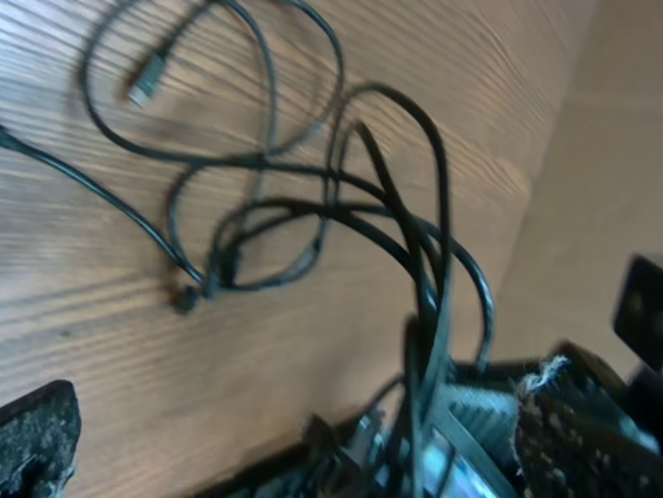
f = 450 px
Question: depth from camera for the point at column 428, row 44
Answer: 44 cm

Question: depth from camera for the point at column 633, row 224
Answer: 79 cm

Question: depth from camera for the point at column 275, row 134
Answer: 32 cm

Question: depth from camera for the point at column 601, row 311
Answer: 81 cm

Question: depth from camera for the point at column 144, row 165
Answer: 25 cm

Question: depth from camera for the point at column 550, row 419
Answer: 9 cm

